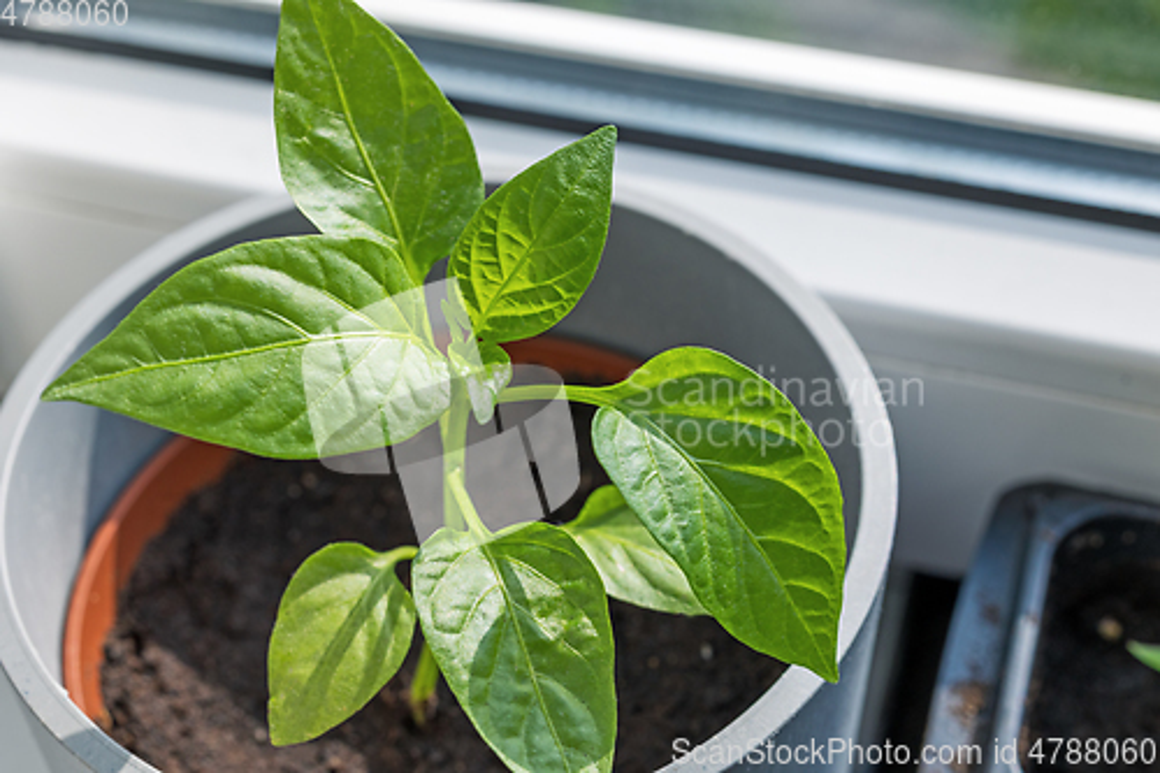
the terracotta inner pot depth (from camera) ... 0.322 m.
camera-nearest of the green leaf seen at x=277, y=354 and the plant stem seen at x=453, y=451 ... The green leaf.
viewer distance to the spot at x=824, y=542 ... 0.210 m.
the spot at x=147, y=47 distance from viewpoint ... 0.381 m.
